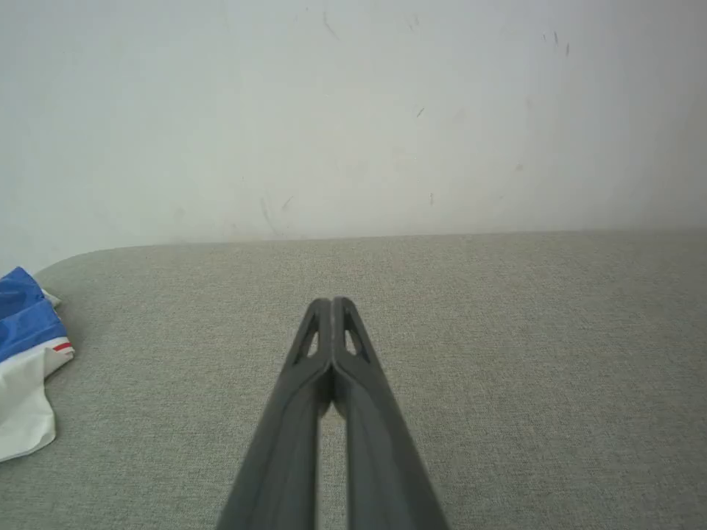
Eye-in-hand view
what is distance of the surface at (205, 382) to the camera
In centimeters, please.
26.2 centimeters

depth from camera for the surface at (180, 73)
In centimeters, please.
45.6 centimeters

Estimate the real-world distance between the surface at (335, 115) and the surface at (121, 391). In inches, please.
15.8 inches

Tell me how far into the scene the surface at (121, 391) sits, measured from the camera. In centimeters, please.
26.0 centimeters

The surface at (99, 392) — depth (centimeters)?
26.0 centimeters

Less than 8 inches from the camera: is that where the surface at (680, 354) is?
No

